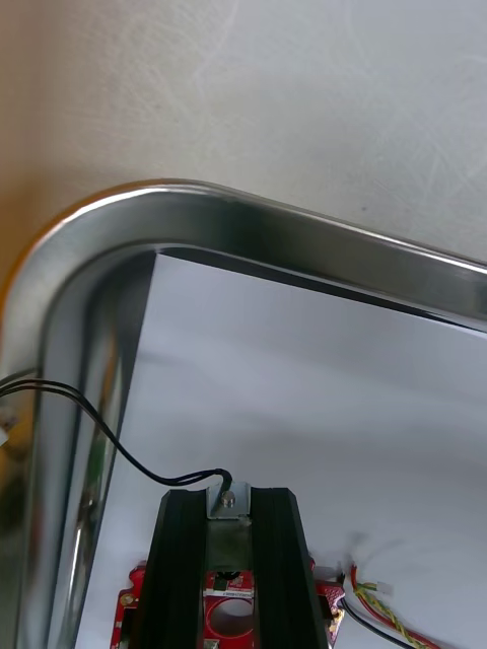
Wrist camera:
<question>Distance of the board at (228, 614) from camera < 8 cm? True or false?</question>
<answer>false</answer>
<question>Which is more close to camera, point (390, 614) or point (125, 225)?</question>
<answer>point (125, 225)</answer>
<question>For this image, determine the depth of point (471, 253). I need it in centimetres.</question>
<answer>11.4</answer>
